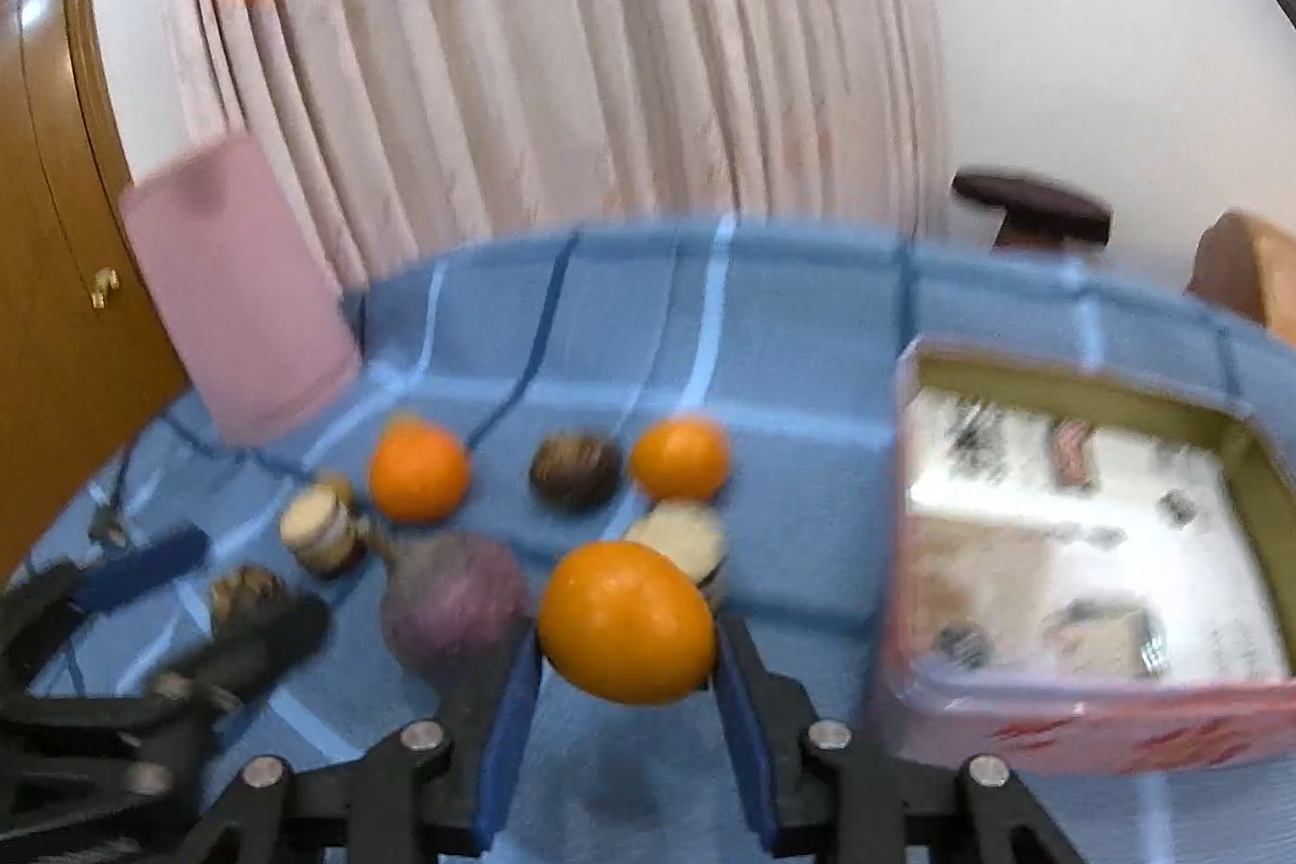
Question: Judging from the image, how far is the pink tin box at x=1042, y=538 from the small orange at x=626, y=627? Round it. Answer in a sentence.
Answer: Between the pink tin box at x=1042, y=538 and the small orange at x=626, y=627, the distance is 7 inches.

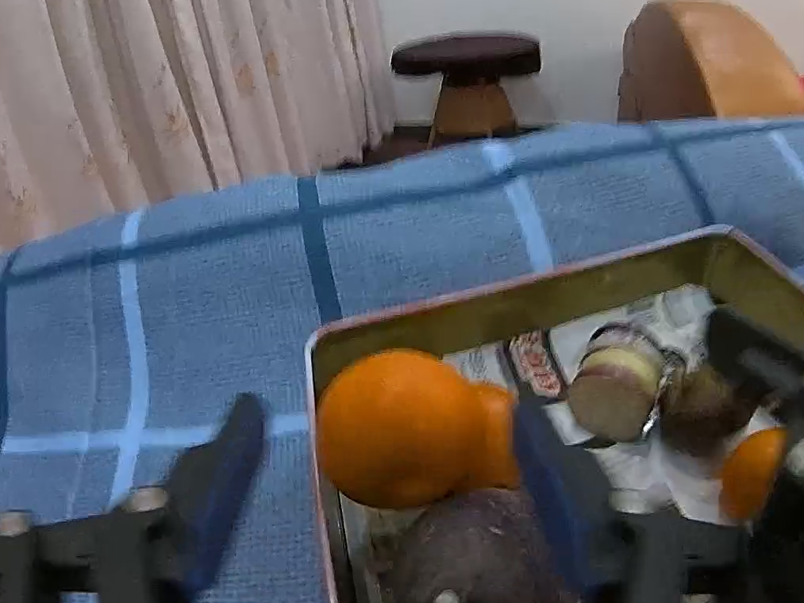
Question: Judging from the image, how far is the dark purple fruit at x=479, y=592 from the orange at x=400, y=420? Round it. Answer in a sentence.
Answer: Between the dark purple fruit at x=479, y=592 and the orange at x=400, y=420, the distance is 2 inches.

